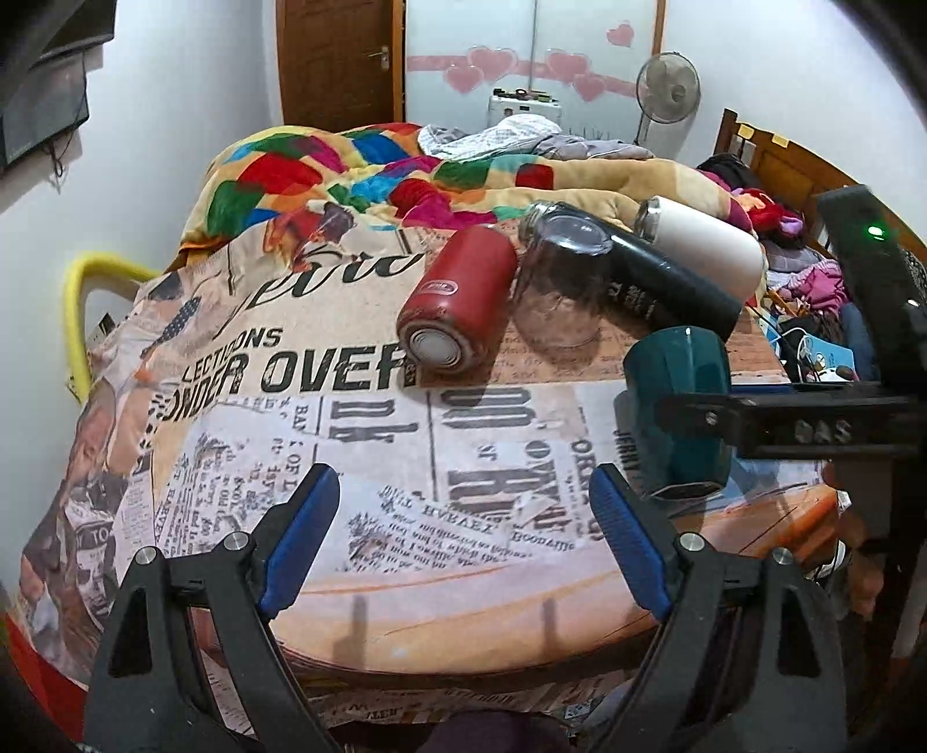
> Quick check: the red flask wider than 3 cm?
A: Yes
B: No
A
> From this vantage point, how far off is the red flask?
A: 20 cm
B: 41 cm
A
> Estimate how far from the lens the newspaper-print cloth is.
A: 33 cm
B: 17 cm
B
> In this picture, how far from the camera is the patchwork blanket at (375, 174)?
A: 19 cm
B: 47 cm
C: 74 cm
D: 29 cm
C
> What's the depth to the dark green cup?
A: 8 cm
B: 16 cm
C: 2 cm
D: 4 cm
B
